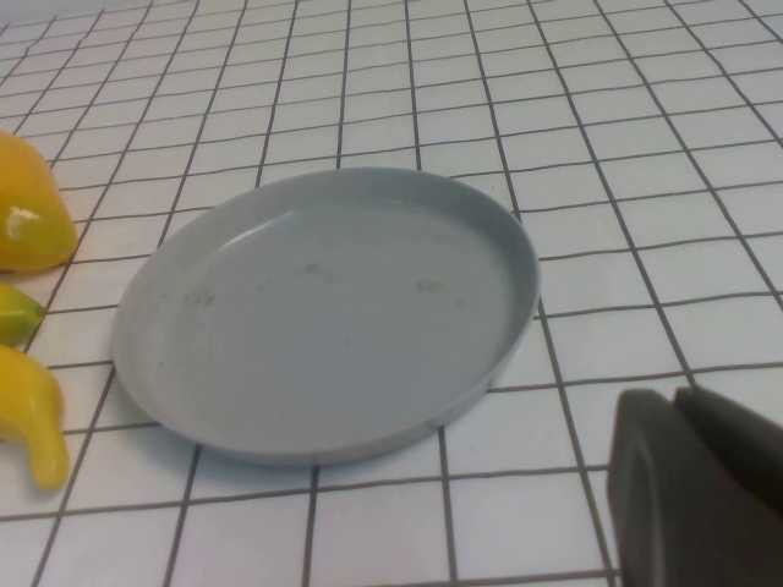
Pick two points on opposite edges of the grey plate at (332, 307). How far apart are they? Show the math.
Physical size ≈ 19.7 cm
Edge pixels: (111, 348), (540, 287)
Size in pixels = √((540 − 111)² + (348 − 287)²) = 433 px
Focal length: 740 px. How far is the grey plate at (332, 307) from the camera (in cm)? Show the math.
Distance from the camera = focal length × physical size / size in pixels = 740 × 19.7 / 433 = 33.7 cm
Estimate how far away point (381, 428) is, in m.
0.306
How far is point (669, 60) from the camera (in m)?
0.536
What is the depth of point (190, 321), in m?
0.373
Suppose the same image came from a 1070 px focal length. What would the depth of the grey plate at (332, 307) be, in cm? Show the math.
Distance from the camera = focal length × physical size / size in pixels = 1070 × 19.7 / 433 = 48.7 cm
